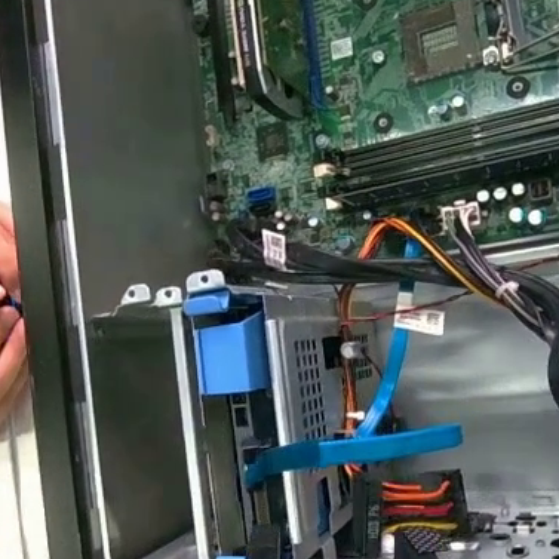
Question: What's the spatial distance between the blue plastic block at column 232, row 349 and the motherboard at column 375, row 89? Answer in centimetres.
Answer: 20.3

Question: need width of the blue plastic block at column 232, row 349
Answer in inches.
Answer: 1.1

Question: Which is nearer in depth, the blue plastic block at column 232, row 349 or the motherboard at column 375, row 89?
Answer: blue plastic block

